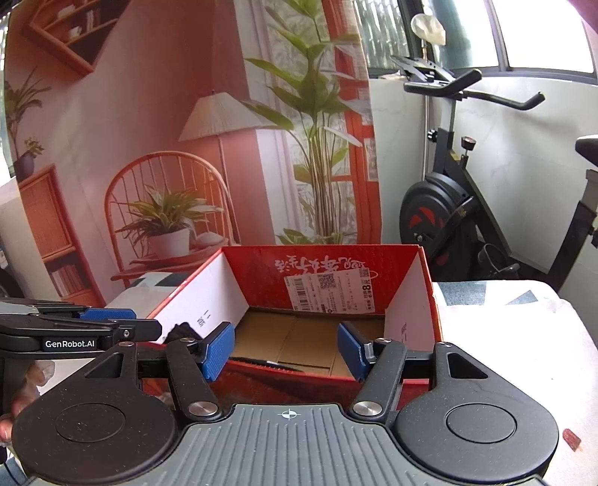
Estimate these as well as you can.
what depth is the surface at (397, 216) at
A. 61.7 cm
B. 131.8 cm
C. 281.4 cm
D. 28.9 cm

B

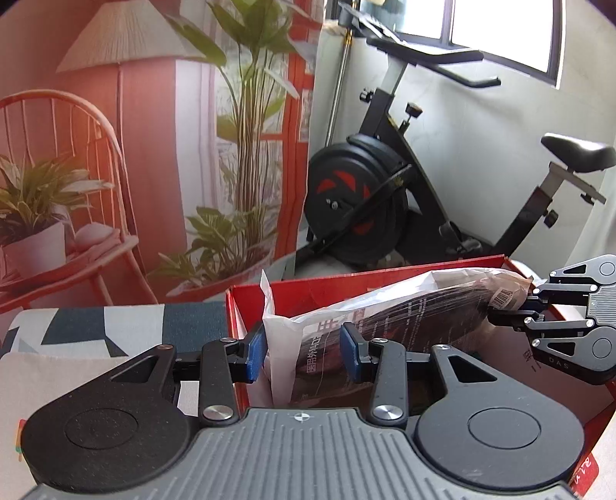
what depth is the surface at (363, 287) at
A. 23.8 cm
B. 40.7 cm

A

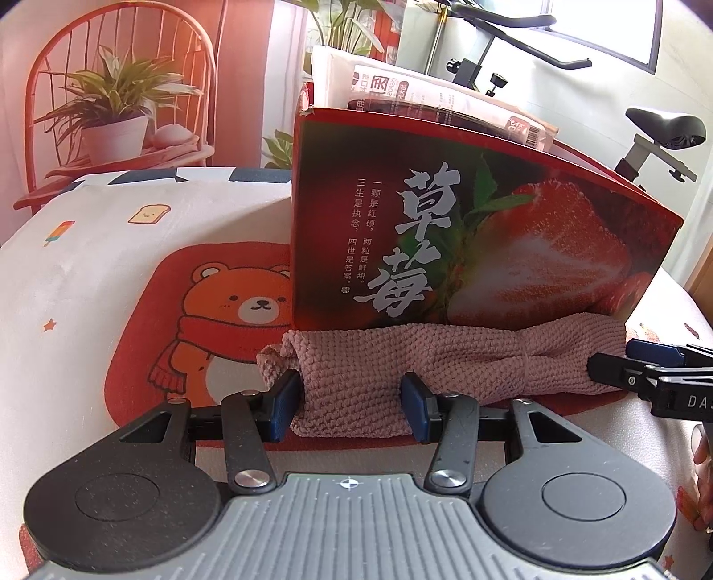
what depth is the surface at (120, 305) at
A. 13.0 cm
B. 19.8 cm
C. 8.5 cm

B

